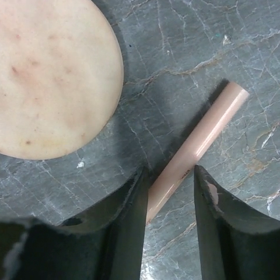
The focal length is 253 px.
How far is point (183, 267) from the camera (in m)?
0.18
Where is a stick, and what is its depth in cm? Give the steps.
Pixel: (196, 140)
Endpoints: (182, 145), (199, 159)
Span in pixels = √((199 - 182)² + (159 - 145)²) = 22 px
Actual span ≈ 1.2 cm
Distance from the camera = focal length × actual span / span in pixels = 253 × 1.2 / 22 = 13.8 cm
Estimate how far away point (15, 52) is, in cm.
11.3
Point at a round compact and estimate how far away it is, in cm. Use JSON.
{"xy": [16, 76], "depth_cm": 11.6}
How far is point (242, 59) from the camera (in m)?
0.14
